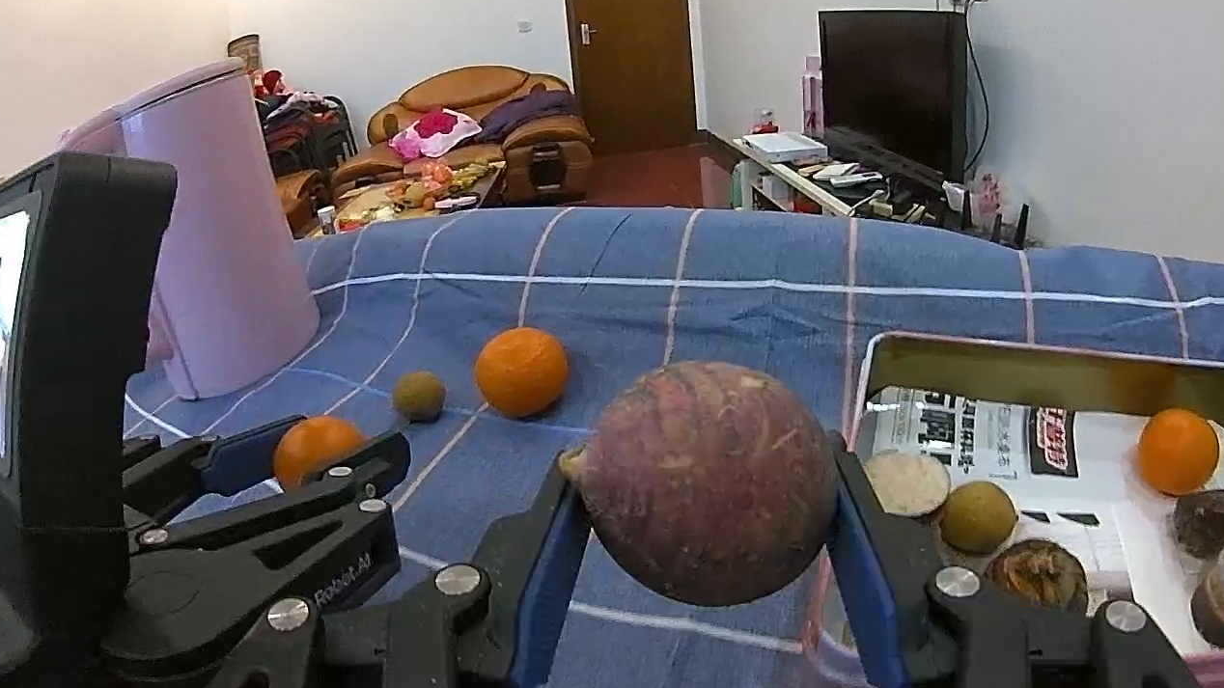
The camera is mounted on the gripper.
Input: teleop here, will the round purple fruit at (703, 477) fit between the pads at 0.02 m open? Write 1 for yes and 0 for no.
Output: 0
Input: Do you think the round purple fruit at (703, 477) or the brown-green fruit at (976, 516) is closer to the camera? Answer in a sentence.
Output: In the depth comparison of the round purple fruit at (703, 477) and the brown-green fruit at (976, 516), the closer one is the round purple fruit.
